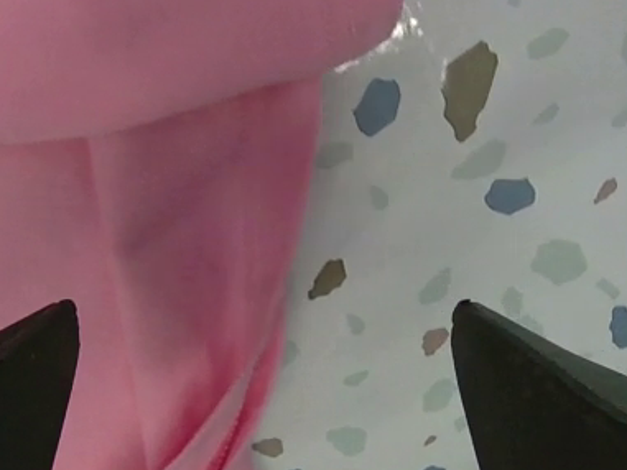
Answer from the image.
From the lens, the table @ <397, 405> is about 0.22 m away.
Looking at the spot at pixel <203, 250> and the spot at pixel <323, 467>, the one further back is the spot at pixel <323, 467>.
The depth at the spot at pixel <399, 281> is 0.20 m.
